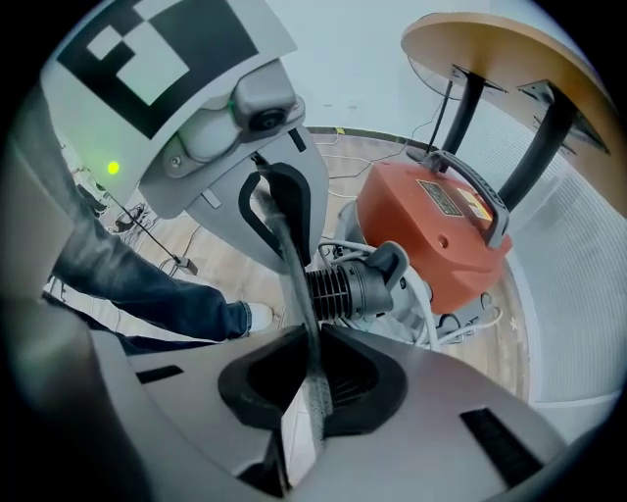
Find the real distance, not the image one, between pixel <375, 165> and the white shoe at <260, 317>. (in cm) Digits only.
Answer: 49.7
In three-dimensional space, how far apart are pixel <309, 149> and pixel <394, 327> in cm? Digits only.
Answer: 22.7
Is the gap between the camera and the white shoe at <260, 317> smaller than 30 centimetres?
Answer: No
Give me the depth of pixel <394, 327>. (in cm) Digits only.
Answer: 17.8
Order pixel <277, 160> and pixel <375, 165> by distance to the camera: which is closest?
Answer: pixel <277, 160>
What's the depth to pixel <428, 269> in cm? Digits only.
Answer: 11.4
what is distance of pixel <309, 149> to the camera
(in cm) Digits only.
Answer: 9.1
